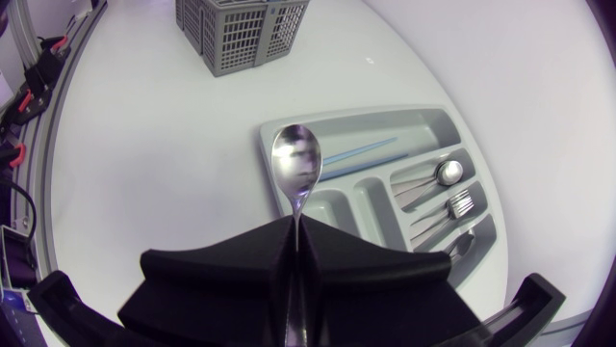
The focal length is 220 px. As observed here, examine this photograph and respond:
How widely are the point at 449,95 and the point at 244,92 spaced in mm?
577

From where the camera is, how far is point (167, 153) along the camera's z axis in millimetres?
223

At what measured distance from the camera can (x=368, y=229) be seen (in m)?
0.243

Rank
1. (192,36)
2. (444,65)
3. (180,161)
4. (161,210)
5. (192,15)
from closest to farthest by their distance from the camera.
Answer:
(161,210) → (180,161) → (192,15) → (192,36) → (444,65)

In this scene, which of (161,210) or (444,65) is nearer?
(161,210)

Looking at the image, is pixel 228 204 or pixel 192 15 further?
pixel 192 15

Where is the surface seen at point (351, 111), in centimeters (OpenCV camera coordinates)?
(6.8, -6.6, 27.2)

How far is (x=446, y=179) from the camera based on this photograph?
321 mm

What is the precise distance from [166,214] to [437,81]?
700 millimetres

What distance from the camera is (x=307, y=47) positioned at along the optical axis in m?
0.382

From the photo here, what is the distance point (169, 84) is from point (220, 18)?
0.127 metres

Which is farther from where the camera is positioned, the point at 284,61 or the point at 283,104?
the point at 284,61

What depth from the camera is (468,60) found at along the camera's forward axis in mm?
420

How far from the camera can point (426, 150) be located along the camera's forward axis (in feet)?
1.163

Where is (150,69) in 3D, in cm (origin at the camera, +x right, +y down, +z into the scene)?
(-23.2, -14.5, 26.3)

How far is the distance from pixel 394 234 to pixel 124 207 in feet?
1.004

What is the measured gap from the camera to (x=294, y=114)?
0.980 ft

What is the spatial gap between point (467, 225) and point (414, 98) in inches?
11.32

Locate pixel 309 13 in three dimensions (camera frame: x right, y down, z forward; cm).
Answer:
(2.6, -37.2, 45.8)

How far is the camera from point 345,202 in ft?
0.732

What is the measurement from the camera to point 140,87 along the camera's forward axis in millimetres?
245

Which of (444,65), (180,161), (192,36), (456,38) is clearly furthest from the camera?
(444,65)

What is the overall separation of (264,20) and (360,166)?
231 mm
